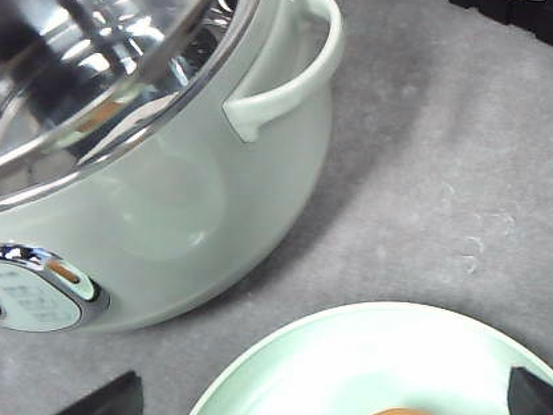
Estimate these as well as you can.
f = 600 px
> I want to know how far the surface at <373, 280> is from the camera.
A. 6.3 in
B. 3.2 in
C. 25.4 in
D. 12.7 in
D
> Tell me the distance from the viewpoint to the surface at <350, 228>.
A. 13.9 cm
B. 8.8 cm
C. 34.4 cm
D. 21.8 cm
C
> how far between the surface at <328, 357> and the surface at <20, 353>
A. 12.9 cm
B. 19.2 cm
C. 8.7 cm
B
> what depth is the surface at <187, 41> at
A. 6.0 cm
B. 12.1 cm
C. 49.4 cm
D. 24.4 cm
D
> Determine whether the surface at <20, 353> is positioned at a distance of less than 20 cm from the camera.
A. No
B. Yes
A
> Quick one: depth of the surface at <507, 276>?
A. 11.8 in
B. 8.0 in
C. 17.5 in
A
